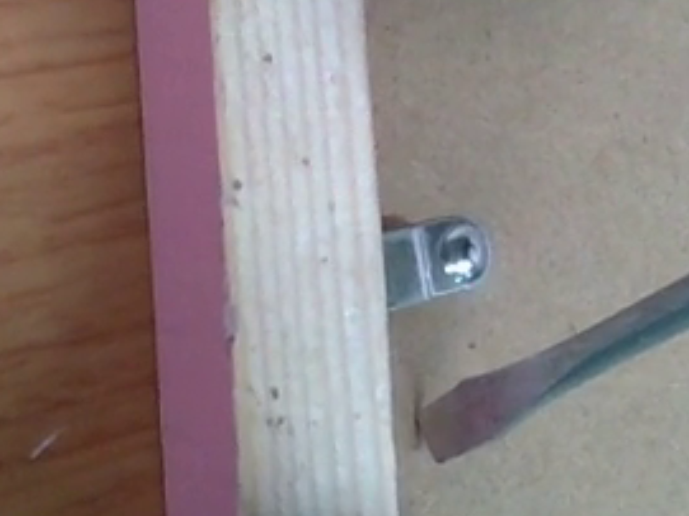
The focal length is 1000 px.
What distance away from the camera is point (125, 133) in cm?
9.8

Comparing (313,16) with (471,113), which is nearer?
(313,16)

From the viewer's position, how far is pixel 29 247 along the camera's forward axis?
93 mm

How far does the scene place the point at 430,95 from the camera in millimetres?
110

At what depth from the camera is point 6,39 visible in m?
0.09

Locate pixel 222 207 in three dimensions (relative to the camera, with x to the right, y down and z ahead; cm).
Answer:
(-1.0, -0.4, 8.2)

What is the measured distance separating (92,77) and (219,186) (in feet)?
0.08

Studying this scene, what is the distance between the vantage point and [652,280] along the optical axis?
12.2 cm

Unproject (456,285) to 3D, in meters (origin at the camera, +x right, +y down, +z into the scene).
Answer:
(0.012, 0.003, 0.105)

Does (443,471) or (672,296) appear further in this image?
(443,471)

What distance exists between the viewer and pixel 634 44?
124 millimetres

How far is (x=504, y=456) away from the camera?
11.1 centimetres

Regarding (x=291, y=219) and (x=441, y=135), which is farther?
(x=441, y=135)

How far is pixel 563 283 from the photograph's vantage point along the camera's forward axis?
0.12m

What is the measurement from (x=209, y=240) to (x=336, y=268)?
0.036 feet

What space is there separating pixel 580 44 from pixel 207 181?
0.187 ft

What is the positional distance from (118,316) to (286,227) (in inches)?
0.90

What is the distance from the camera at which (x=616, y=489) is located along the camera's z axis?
0.12 m

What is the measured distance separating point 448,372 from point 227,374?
0.110 ft

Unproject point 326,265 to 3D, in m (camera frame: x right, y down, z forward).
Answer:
(-0.002, 0.001, 0.085)

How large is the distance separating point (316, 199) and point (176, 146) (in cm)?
1.5
